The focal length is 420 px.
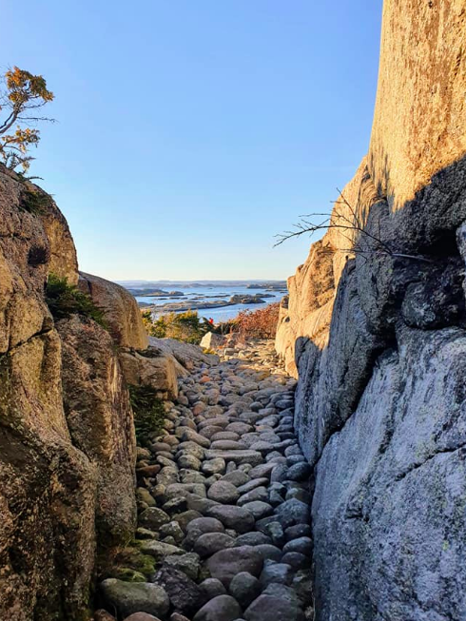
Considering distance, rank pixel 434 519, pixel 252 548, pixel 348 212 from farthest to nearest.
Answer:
pixel 348 212 > pixel 252 548 > pixel 434 519

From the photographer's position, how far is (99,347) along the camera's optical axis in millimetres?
4409

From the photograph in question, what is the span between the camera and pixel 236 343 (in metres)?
16.9

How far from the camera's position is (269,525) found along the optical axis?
4226 mm

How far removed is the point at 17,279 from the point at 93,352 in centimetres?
124

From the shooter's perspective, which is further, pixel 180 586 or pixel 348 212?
pixel 348 212

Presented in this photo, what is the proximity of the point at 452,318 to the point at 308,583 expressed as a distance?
242 cm

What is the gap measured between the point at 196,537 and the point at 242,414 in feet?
13.3

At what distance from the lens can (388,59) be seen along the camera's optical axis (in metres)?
3.86

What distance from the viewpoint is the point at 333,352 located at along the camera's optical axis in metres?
4.88

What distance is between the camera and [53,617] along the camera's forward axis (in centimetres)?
252

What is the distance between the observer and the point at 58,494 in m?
2.86

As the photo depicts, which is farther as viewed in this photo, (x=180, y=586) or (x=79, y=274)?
(x=79, y=274)

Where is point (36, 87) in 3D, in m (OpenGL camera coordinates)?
(-5.21, 5.90, -11.46)

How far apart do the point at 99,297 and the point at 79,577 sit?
18.2 ft

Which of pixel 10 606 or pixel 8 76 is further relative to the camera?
pixel 8 76

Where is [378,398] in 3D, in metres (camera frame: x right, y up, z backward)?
(1.10, -0.67, -3.16)

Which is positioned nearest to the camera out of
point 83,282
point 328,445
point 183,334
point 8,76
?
point 328,445

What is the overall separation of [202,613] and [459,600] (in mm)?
2146

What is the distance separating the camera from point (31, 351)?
10.8 feet

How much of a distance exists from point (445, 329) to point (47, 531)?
2729 millimetres

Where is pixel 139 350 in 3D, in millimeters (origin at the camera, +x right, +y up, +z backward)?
(-1867, -801, -8492)

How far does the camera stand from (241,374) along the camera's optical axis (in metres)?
11.3
